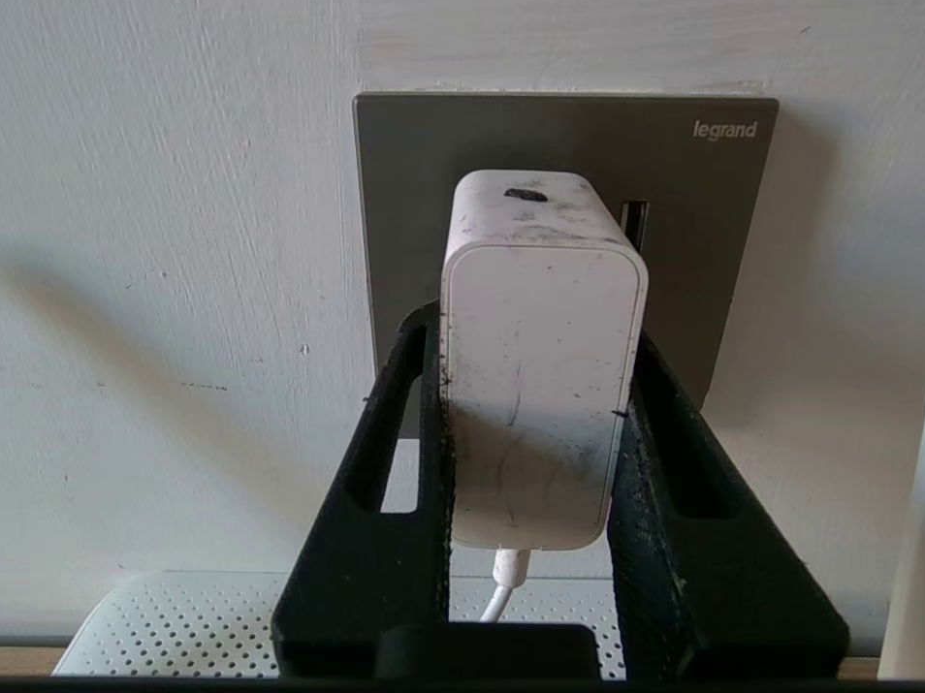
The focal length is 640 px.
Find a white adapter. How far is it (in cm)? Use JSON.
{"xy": [544, 267], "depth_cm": 9.0}
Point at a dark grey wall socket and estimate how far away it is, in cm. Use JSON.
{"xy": [669, 151], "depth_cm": 13.3}
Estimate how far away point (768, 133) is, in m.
0.131
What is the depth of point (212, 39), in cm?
13.0
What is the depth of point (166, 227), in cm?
15.1
